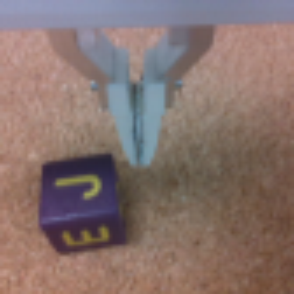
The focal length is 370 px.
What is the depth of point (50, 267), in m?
0.182
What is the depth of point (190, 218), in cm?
19.1
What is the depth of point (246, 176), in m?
0.203
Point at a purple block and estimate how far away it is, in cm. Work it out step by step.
Position in the image: (78, 201)
Edges: (72, 158), (85, 245)
Span in pixels = √((85 − 72)² + (245 − 158)²) = 88 px
Physical span ≈ 4.1 cm
Depth = focal length × physical span / span in pixels = 370 × 4.1 / 88 = 17.2 cm
